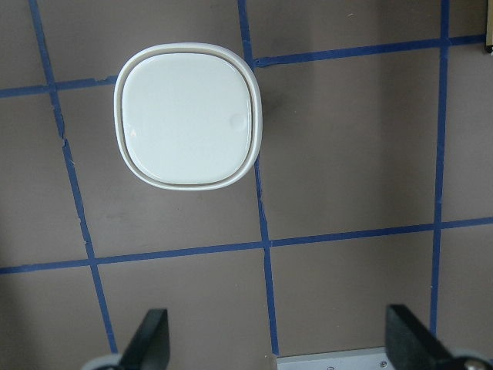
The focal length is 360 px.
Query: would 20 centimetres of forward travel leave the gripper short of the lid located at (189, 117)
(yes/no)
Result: No.
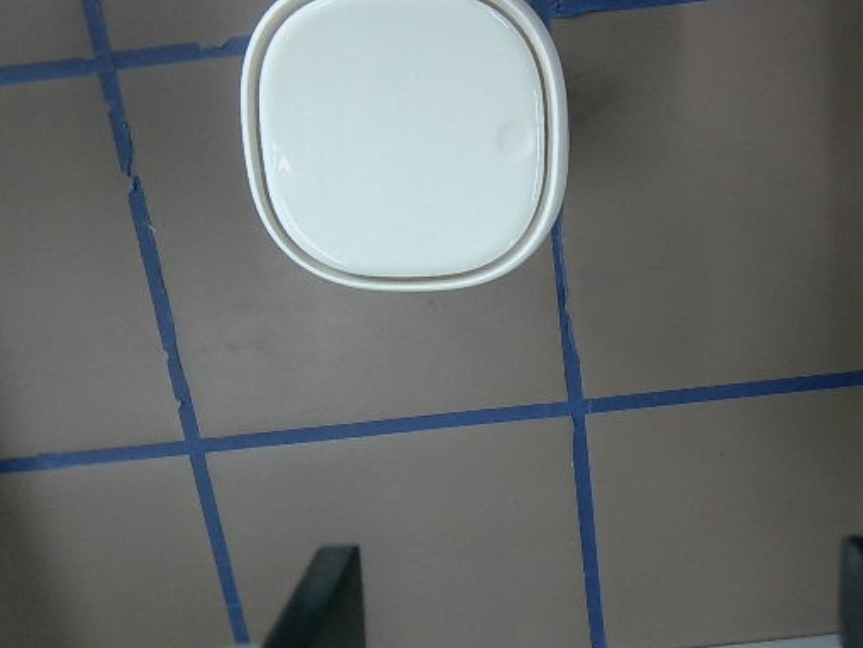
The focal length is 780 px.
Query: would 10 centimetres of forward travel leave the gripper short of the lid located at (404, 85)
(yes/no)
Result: Yes.
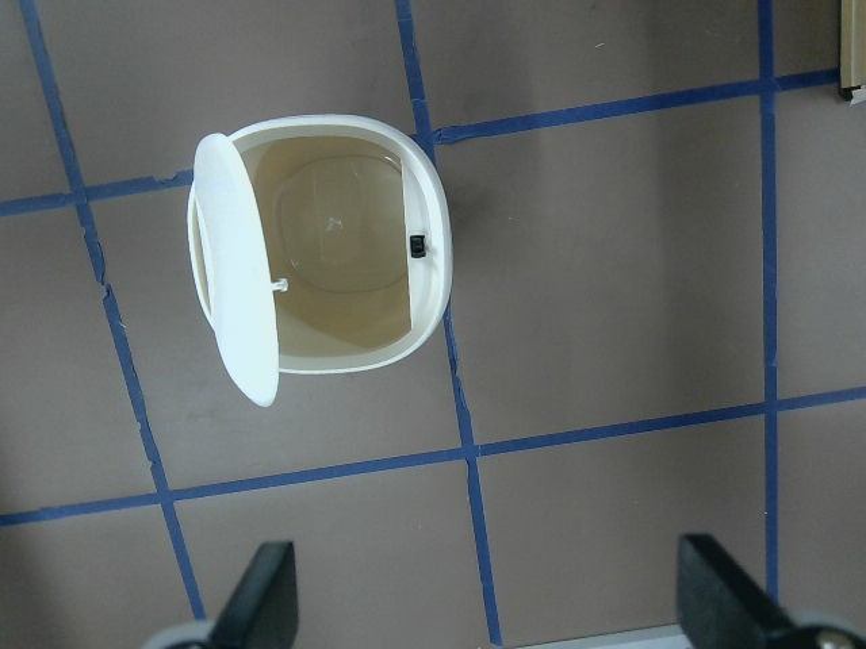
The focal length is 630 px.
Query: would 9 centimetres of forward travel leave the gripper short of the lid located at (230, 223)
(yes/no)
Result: Yes.
